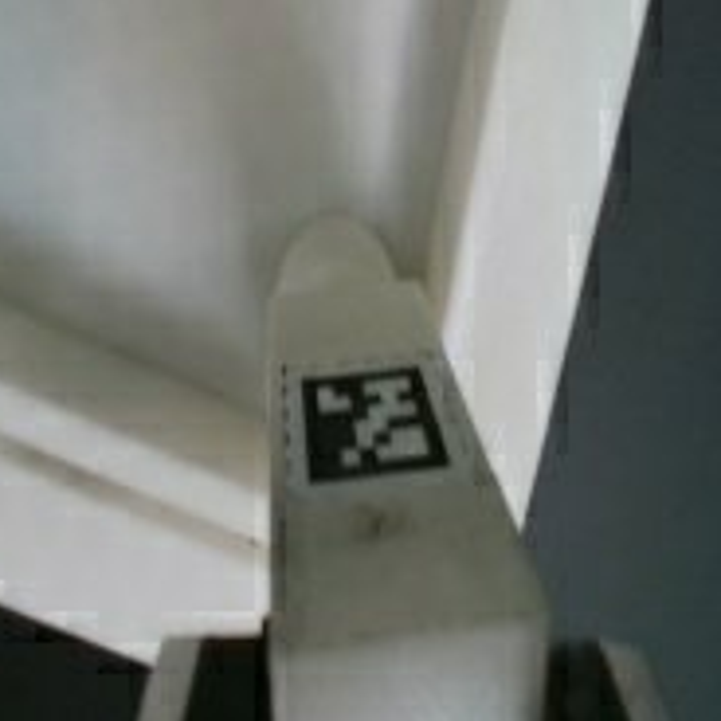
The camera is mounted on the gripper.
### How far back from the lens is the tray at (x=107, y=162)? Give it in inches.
About 5.8 inches

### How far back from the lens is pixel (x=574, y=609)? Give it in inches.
About 7.0 inches

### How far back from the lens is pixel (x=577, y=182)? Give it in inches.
About 5.0 inches

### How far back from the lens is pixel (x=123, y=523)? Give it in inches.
About 5.3 inches

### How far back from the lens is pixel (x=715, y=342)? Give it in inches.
About 6.5 inches

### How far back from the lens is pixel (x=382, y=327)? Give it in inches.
About 4.0 inches

